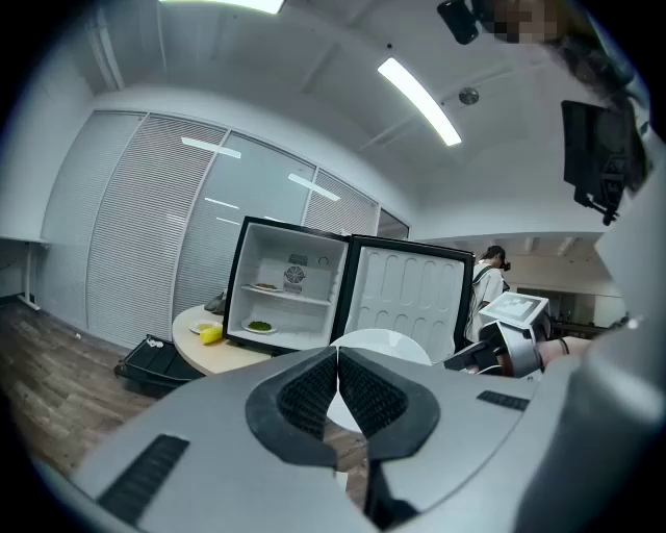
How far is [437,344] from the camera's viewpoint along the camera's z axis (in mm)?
387

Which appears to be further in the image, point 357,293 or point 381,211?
point 381,211

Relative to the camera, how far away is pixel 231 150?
123.8cm

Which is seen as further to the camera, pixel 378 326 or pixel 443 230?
pixel 443 230

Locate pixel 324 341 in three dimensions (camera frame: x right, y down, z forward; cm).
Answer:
(-4.5, 28.9, 57.9)

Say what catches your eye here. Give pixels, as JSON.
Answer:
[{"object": "fridge", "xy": [287, 292]}]

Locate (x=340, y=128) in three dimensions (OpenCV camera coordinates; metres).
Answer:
(0.079, -2.133, 1.934)

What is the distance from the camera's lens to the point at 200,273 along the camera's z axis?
1.181m

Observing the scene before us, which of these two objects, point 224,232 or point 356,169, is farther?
point 356,169

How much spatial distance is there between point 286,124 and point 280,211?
1.226 meters

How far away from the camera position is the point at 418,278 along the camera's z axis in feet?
1.459

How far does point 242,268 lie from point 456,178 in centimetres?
349.6

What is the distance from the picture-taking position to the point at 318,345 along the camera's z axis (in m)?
0.562

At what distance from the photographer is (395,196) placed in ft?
8.513

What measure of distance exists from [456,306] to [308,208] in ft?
5.711

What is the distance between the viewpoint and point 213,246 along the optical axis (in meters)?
1.243

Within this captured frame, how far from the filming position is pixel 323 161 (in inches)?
72.14

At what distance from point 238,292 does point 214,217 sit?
1.199 meters
